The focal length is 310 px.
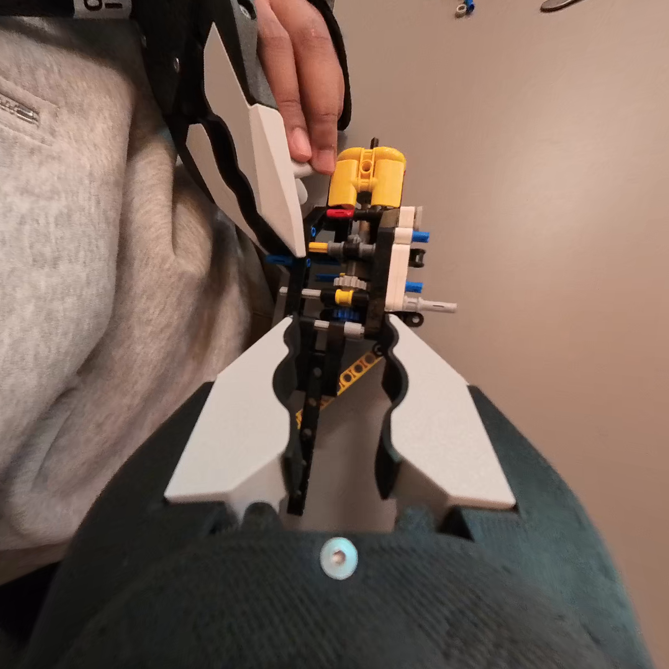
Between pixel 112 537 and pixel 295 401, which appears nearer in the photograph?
pixel 112 537

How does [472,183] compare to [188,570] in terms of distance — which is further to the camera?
[472,183]

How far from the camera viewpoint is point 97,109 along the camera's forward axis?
0.163 m

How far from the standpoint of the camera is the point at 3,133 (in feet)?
0.438

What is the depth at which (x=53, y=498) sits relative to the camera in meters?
0.183

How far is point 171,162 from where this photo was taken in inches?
8.05

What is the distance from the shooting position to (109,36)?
6.90 inches

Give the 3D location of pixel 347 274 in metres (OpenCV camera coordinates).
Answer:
(0.007, -0.031, 0.161)

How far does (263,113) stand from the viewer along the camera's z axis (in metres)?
0.139

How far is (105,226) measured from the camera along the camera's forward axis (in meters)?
0.159

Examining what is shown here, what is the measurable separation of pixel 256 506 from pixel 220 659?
22mm

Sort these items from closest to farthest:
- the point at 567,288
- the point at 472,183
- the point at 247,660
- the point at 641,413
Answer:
the point at 247,660, the point at 641,413, the point at 567,288, the point at 472,183

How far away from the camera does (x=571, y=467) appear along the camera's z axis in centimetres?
15.4

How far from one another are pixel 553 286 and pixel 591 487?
0.357 feet

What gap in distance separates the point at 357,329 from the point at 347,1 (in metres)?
0.324

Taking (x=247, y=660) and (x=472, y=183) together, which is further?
(x=472, y=183)

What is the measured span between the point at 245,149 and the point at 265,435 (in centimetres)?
13.5

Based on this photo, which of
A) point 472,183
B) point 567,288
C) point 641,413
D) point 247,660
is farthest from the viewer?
point 472,183

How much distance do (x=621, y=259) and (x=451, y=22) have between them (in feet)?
0.739

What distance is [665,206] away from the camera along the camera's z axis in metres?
0.172

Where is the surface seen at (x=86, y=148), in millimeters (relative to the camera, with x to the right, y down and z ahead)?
(-120, -90, 156)

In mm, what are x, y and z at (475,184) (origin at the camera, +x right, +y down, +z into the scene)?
(95, -100, 208)

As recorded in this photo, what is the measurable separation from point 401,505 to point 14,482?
0.209 meters
